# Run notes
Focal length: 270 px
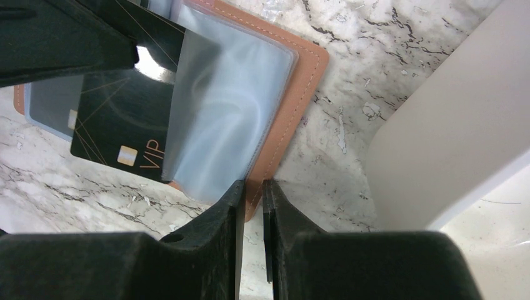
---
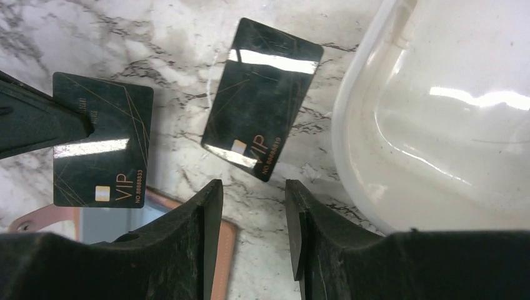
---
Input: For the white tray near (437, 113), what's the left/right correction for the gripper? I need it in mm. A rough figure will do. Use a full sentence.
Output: I need to move sideways to line up with the white tray near (437, 113), and the move is 89 millimeters to the right.
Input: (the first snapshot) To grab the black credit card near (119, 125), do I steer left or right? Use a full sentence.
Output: Relative to the gripper, the black credit card near (119, 125) is on the left.
